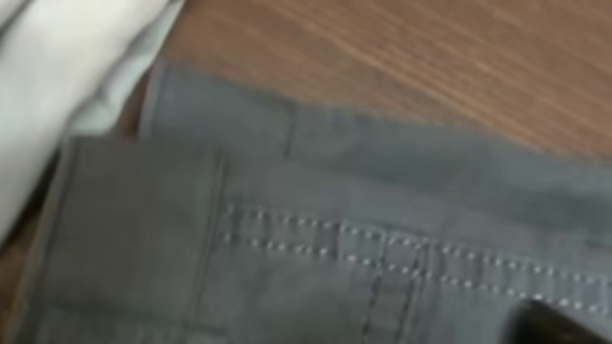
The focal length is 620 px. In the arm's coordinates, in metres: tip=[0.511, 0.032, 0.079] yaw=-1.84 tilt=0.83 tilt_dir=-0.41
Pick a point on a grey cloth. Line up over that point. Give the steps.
Grey cloth: at (293, 253)
Where the gripper would land: (208, 331)
Gap right in the image ~ 0.022 m
Gap up in the image ~ 0.021 m
Image right, in the arm's axes = (cos(yaw), sin(yaw)) = (cos(-1.84), sin(-1.84)) = (-0.266, -0.964)
Image up, in the arm's axes = (-sin(yaw), cos(yaw)) = (0.964, -0.266)
Move = gap right * image right + gap up * image up = 0.022 * (-0.266, -0.964) + 0.021 * (0.964, -0.266) = (0.014, -0.027) m
Target = tip + move = (0.511, 0.032) + (0.014, -0.027) = (0.525, 0.005) m
Distance to move = sqrt(0.014**2 + (-0.027)**2) = 0.030 m
Lined up before moving (within 0.02 m)? 0.030 >= 0.02, so no
